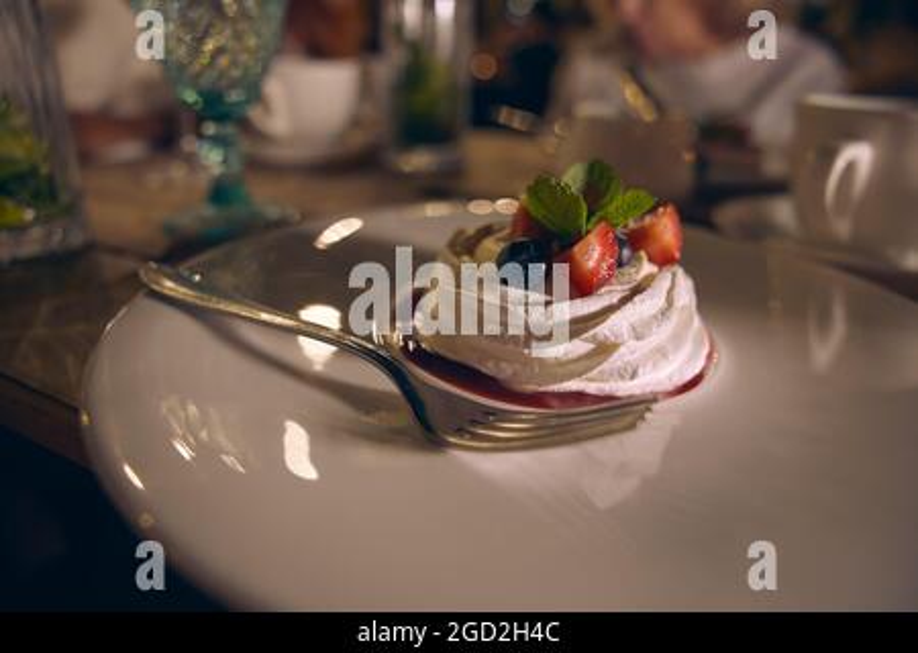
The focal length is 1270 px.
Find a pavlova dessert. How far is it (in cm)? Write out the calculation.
Position in the image: (596, 298)
Edge pixels: (431, 288), (696, 305)
Size in pixels = sqrt((696 - 431)**2 + (305 - 288)**2) = 266 px
Physical size ~ 9.3 cm
Depth = focal length * physical size / size in pixels = 1270 * 9.3 / 266 = 44.4 cm
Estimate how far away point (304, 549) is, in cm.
33.1
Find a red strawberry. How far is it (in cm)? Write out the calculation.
Position in the image: (592, 260)
Edge pixels: (576, 292), (610, 225)
Size in pixels = sqrt((610 - 576)**2 + (292 - 225)**2) = 75 px
Physical size ~ 2.6 cm
Depth = focal length * physical size / size in pixels = 1270 * 2.6 / 75 = 44.0 cm
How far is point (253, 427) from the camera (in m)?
0.380
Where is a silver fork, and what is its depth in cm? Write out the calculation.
Position in the image: (419, 390)
Edge pixels: (141, 276), (631, 427)
Size in pixels = sqrt((631 - 141)**2 + (427 - 276)**2) = 513 px
Physical size ~ 15.9 cm
Depth = focal length * physical size / size in pixels = 1270 * 15.9 / 513 = 39.4 cm
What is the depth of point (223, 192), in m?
0.636
